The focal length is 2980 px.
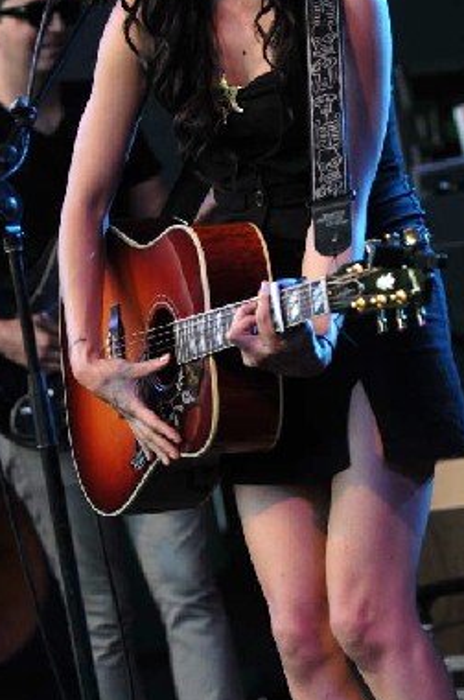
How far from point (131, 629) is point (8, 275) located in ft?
2.83

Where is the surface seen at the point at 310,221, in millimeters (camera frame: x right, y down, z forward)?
(115, -189, 4391)

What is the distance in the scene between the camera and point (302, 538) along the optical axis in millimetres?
4331

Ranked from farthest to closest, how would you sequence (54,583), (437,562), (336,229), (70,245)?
1. (54,583)
2. (437,562)
3. (70,245)
4. (336,229)

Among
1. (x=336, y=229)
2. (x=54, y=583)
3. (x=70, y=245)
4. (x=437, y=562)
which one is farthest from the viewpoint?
(x=54, y=583)

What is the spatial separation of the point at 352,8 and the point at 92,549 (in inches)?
91.8

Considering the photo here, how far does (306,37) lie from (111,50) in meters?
0.47

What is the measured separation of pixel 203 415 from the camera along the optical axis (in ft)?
14.3

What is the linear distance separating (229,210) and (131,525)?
1.98 m

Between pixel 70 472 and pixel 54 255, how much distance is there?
0.47m

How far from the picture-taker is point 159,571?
6370 mm

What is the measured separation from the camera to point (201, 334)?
172 inches

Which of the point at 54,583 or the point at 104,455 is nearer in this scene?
the point at 104,455

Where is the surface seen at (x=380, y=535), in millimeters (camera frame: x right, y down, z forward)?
(208, 260, 4191)

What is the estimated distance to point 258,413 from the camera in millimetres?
4284

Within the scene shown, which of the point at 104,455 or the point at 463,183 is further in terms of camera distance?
the point at 463,183

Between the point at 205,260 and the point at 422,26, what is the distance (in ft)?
18.4

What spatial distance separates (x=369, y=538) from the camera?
4182 mm

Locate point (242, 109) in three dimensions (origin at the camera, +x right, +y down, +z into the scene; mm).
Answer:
(15, -359, 4454)

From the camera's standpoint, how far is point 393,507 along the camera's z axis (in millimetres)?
4229

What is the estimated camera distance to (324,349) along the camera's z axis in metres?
4.00

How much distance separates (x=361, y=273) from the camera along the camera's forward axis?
383cm

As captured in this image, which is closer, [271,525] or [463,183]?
[271,525]
